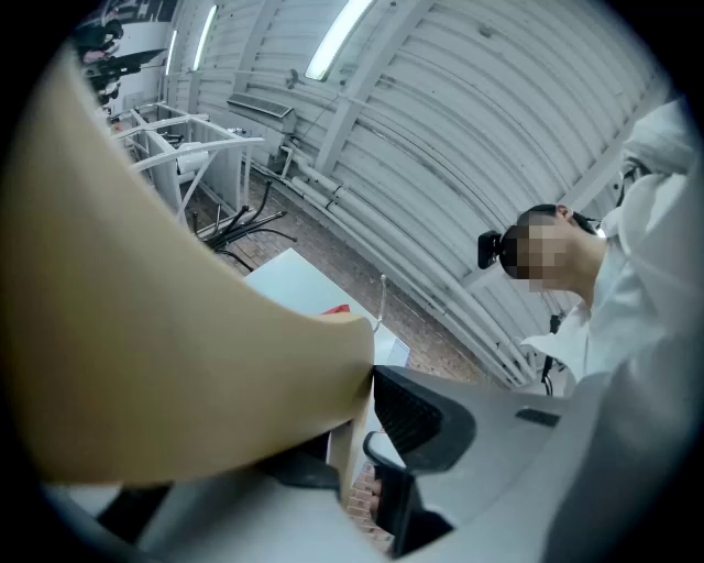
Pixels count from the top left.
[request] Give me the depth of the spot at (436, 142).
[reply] around 103.5 centimetres
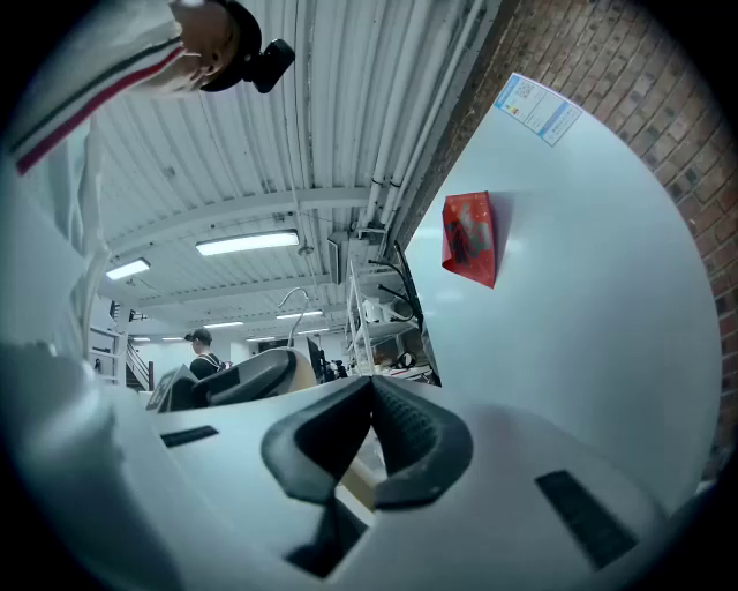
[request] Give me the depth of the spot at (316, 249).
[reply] around 264.7 centimetres
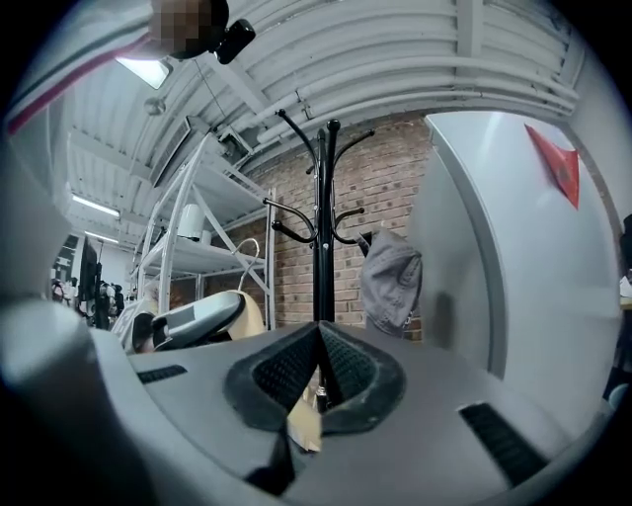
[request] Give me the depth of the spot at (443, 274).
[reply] around 33.3 centimetres
